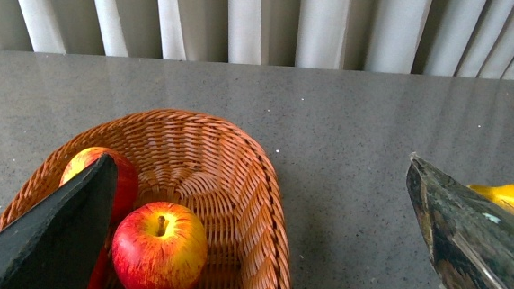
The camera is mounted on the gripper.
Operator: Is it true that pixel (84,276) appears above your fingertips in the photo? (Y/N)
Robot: N.
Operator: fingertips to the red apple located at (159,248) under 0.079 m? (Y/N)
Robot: N.
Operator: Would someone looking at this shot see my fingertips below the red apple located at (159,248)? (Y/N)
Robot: N.
